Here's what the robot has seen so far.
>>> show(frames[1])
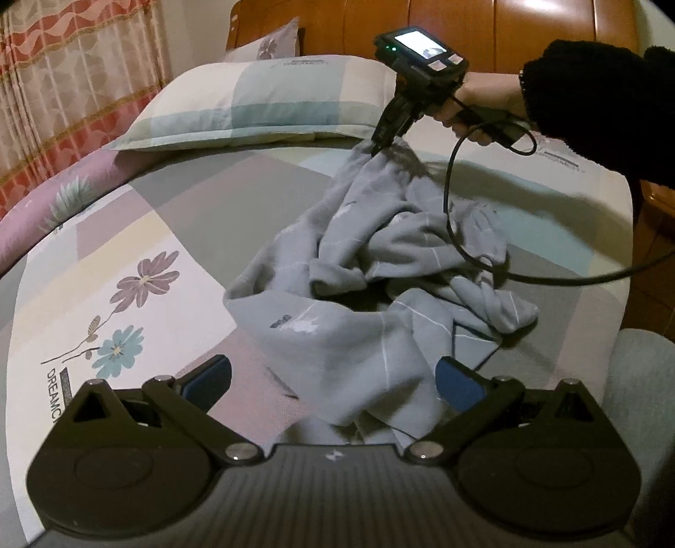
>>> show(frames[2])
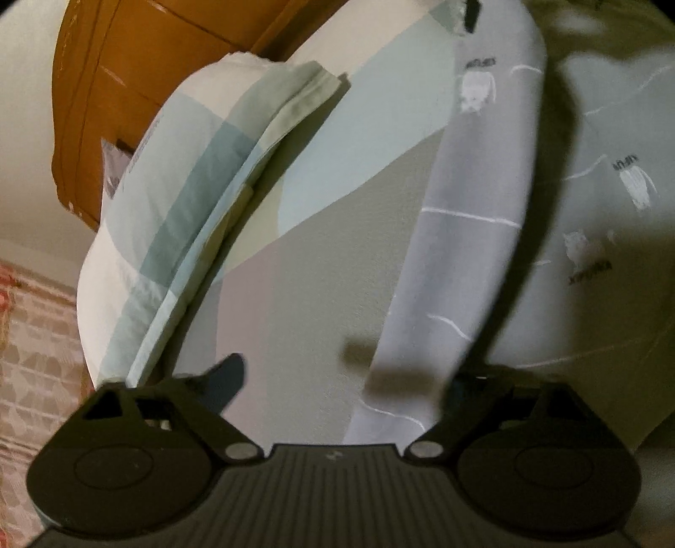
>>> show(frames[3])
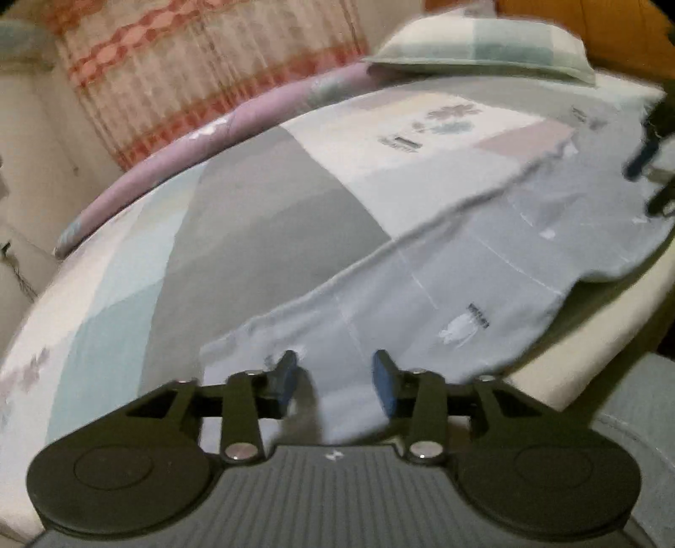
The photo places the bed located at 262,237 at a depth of 31.1 centimetres.
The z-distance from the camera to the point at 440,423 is 7.0 centimetres.
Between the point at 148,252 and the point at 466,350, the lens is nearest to the point at 466,350.
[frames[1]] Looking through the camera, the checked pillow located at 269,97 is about 54.5 centimetres away.
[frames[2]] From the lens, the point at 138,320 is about 37.6 centimetres away.
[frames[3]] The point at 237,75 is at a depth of 194.4 centimetres.
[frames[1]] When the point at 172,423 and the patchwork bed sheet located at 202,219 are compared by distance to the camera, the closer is the point at 172,423.
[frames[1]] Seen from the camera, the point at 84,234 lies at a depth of 48.4 centimetres.
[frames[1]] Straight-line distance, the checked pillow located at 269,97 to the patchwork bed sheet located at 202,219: 31.5 centimetres.
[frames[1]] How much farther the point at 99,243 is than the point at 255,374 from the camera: 20.8 centimetres.
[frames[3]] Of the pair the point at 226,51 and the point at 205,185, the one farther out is the point at 226,51.
